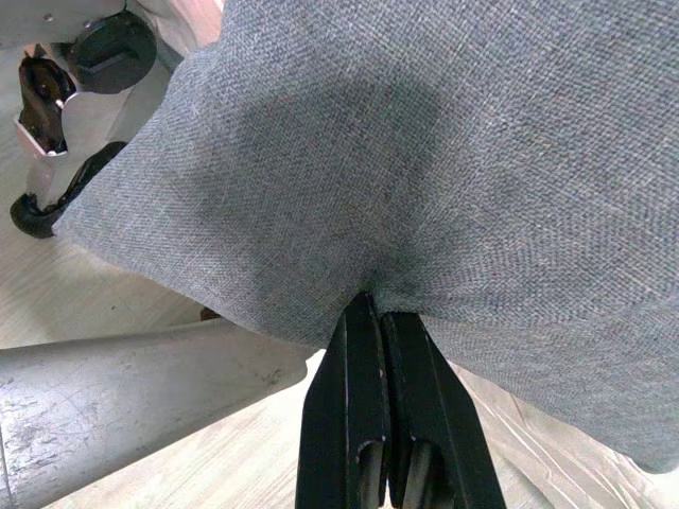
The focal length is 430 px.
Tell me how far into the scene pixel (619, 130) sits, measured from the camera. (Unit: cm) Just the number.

6.4

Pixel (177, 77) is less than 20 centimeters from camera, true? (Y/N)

Y

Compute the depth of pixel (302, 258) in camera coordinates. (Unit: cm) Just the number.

9.6

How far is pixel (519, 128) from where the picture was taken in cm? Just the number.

6.7

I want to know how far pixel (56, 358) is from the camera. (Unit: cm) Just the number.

16.7

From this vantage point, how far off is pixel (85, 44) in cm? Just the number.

32.7

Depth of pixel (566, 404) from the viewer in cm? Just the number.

12.5

